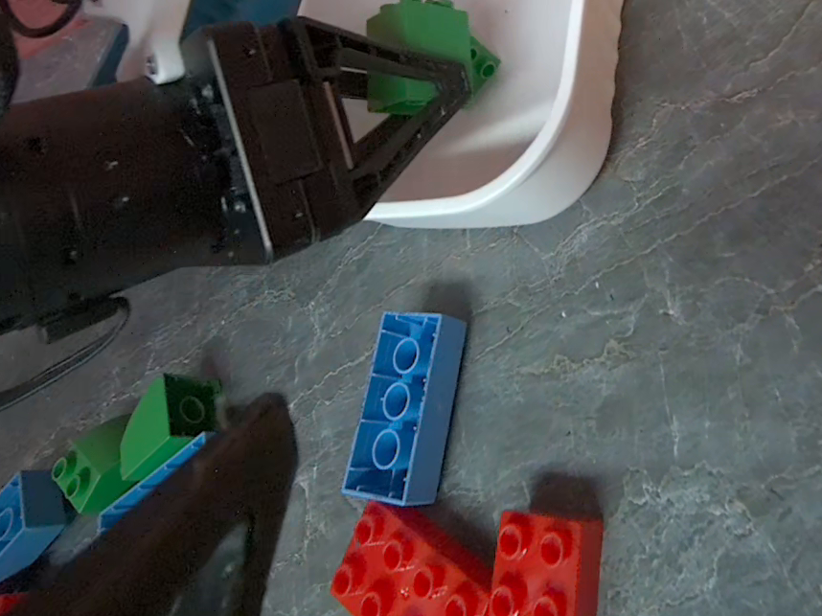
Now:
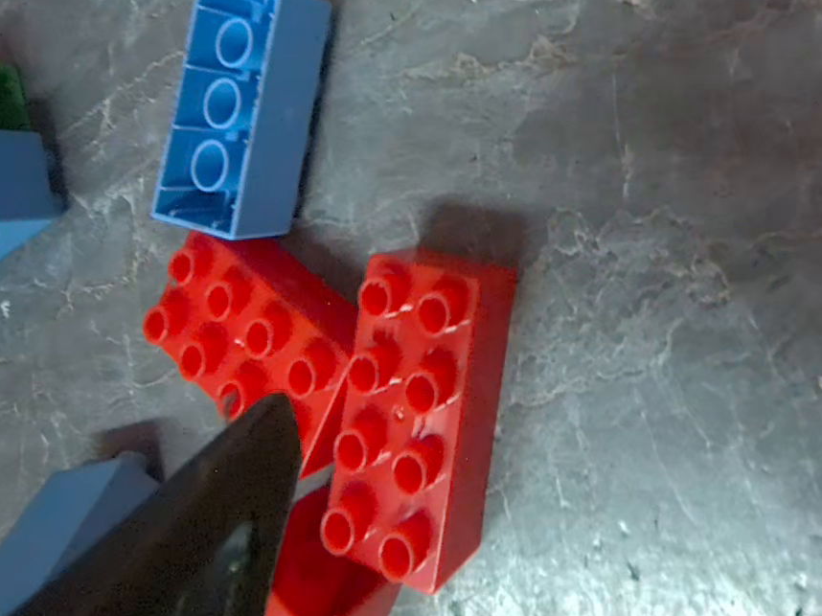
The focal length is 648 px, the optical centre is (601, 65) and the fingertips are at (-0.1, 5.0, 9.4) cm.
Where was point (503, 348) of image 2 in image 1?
[597, 585]
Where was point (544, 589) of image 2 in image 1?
out of view
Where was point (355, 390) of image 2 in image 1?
out of view
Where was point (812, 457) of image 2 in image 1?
out of view
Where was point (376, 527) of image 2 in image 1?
out of view
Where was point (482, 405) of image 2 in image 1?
out of view
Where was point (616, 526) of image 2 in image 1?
out of view
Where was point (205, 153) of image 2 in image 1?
[382, 440]
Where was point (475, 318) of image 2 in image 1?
[579, 554]
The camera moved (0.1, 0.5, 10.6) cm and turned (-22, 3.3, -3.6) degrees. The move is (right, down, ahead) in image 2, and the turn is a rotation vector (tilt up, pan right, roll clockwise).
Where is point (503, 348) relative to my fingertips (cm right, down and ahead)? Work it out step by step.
Match in image 1: (597, 585)
Lens distortion: small, but non-square pixels can throw off triangulation
Depth by eye ~ 16.2 cm
Right of the camera ~ -2.4 cm
Down from the camera ~ 6.6 cm
From the fingertips = (right, down, depth) - fingertips = (-2.4, 6.6, 16.2) - (-0.1, 5.0, 9.4) = (-2.3, 1.6, 6.8) cm
If I closed now, would that point be between the fingertips? no
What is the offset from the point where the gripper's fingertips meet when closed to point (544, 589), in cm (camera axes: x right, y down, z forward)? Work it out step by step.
Match in image 1: out of view, so can't triangulate
Depth by eye ~ 15.2 cm
Right of the camera ~ -1.3 cm
Down from the camera ~ 11.6 cm
From the fingertips = (right, down, depth) - fingertips = (-1.3, 11.6, 15.2) - (-0.1, 5.0, 9.4) = (-1.2, 6.6, 5.8) cm
If I closed now, would that point be between the fingertips? no
